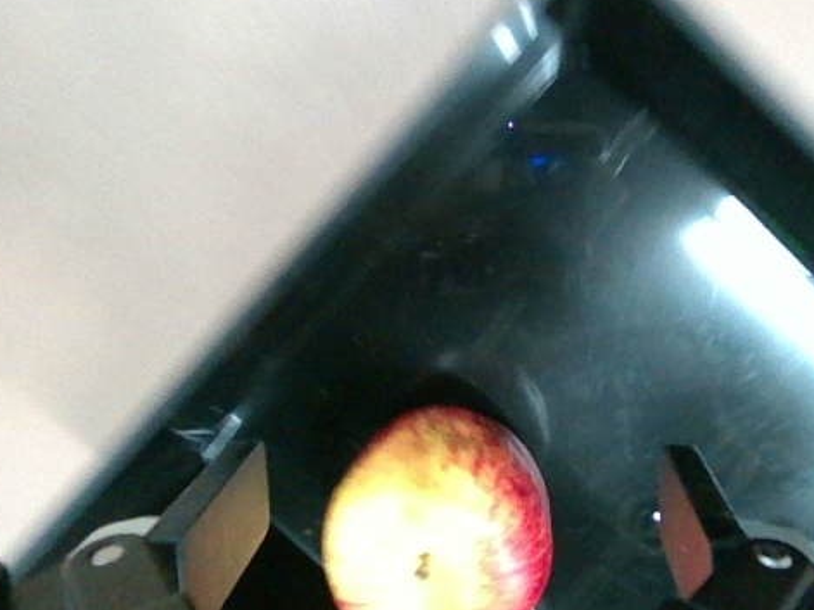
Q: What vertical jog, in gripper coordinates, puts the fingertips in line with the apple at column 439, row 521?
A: 2.6 cm down
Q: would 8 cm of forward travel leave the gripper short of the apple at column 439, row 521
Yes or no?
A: no
